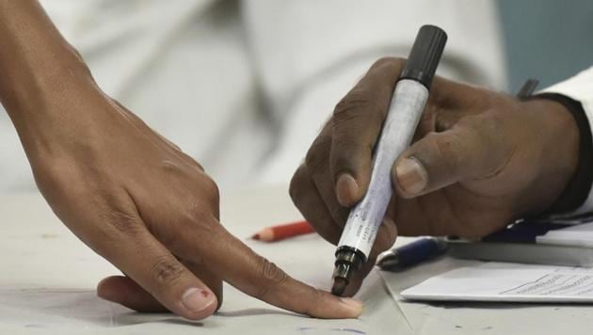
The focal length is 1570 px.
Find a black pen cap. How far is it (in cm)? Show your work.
Location: (424, 55)
Edges: (415, 79), (437, 26)
Apparent span = sqrt((437 - 415)**2 + (79 - 26)**2) = 57 px
True span ~ 2.8 cm
Depth = focal length * true span / apparent span = 1570 * 2.8 / 57 = 77.1 cm
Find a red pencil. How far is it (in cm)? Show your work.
Location: (283, 231)
Edges: (251, 237), (312, 227)
Apparent span = sqrt((312 - 251)**2 + (237 - 227)**2) = 62 px
True span ~ 3.4 cm
Depth = focal length * true span / apparent span = 1570 * 3.4 / 62 = 86.1 cm
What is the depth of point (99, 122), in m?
0.67
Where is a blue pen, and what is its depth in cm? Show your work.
Location: (411, 253)
Edges: (377, 264), (446, 243)
Apparent span = sqrt((446 - 377)**2 + (264 - 243)**2) = 72 px
True span ~ 3.6 cm
Depth = focal length * true span / apparent span = 1570 * 3.6 / 72 = 78.5 cm
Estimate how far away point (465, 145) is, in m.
0.73
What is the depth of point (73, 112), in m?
0.67
